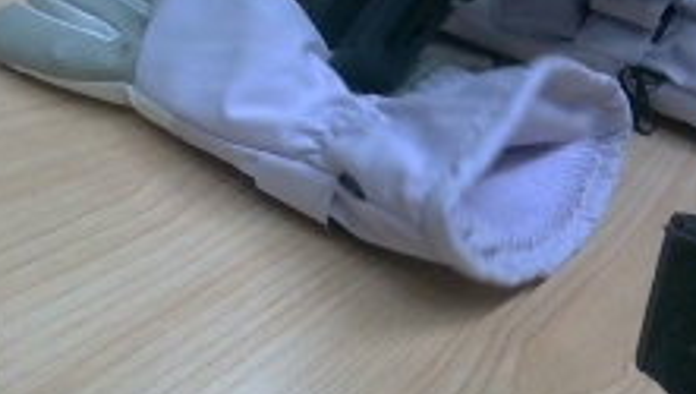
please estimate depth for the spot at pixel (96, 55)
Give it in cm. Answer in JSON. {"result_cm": 24.7}
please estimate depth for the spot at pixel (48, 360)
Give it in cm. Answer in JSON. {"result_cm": 15.3}
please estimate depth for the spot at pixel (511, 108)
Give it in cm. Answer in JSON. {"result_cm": 18.4}
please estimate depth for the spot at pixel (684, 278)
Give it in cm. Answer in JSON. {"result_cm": 8.9}
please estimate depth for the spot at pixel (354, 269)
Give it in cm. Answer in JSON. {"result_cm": 19.9}
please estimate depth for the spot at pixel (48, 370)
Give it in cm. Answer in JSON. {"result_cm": 15.0}
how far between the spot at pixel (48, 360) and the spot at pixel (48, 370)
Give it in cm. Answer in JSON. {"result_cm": 0.3}
